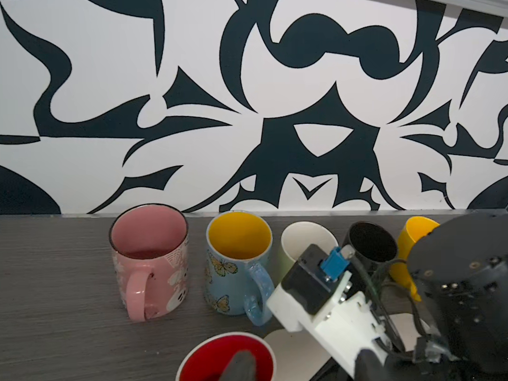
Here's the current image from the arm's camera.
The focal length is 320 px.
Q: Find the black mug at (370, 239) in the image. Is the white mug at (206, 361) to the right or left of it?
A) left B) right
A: A
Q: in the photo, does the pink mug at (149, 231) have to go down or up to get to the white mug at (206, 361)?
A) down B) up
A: A
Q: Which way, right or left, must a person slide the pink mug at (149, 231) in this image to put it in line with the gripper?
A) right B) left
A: A
